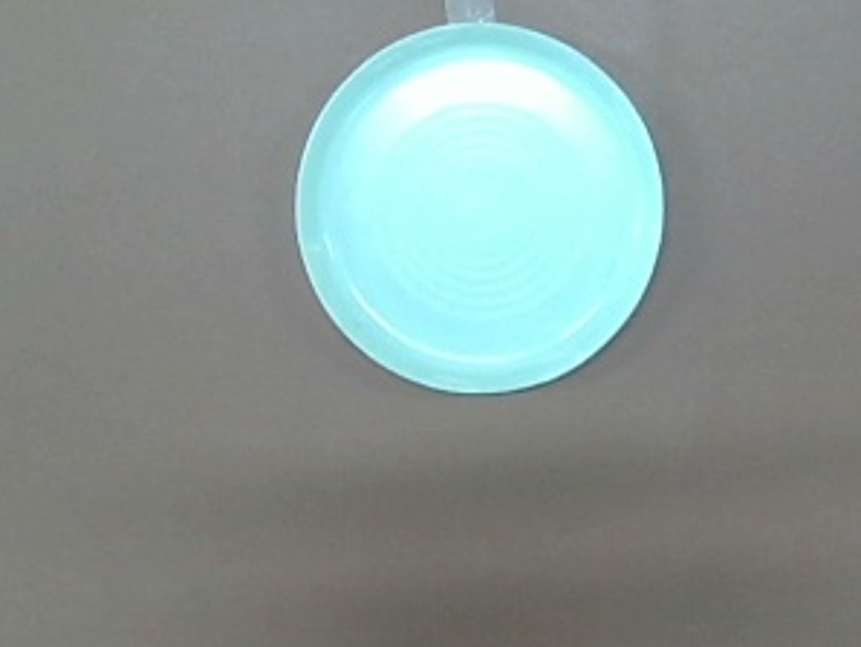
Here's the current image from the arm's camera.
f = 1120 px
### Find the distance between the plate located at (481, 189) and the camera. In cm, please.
About 56.9 centimetres.

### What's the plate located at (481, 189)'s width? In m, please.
Best guess: 0.186 metres.

